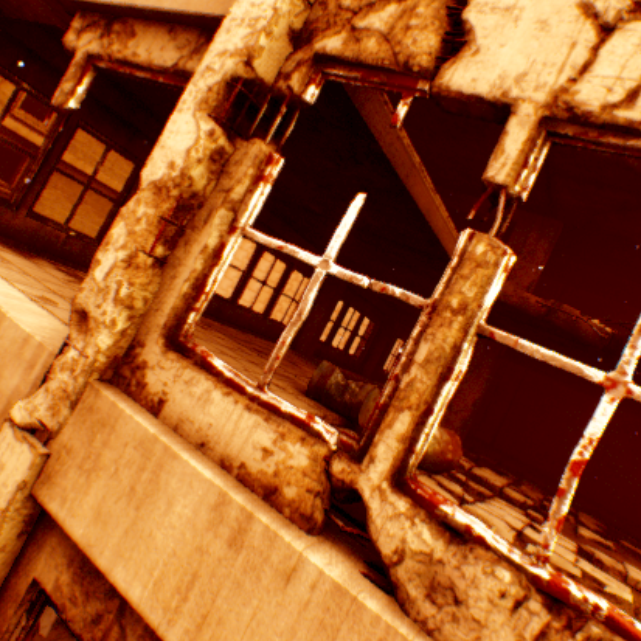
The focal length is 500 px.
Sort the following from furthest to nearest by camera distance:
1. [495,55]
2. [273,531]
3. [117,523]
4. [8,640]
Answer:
[8,640] > [117,523] > [495,55] > [273,531]

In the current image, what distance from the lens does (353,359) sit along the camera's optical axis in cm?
1744

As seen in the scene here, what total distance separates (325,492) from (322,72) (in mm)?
2339

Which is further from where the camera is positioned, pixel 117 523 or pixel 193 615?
pixel 117 523

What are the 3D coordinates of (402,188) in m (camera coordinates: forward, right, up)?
(5.35, 0.91, 1.46)

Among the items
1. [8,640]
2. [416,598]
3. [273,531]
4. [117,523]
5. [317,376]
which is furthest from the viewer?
[317,376]

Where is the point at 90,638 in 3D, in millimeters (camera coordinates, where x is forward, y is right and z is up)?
(2574, -1117, -1547)

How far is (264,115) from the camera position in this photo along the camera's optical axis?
307 centimetres

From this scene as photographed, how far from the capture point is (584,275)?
46.3ft

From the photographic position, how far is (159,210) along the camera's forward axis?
285 centimetres

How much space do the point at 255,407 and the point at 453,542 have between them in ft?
3.52

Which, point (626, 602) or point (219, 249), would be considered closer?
point (219, 249)

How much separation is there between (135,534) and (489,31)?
3.00 m

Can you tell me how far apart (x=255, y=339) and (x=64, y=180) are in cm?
1763

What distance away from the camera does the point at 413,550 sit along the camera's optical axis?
1.98 meters

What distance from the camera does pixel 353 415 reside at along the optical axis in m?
6.25

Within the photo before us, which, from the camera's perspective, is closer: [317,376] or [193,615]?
[193,615]

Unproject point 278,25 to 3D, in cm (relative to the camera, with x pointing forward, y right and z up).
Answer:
(283, -24, 174)

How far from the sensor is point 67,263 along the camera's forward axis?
7673 mm

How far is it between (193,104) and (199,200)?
0.58 metres

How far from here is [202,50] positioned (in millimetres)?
3336

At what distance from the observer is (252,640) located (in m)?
2.07

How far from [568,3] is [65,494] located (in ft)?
11.5
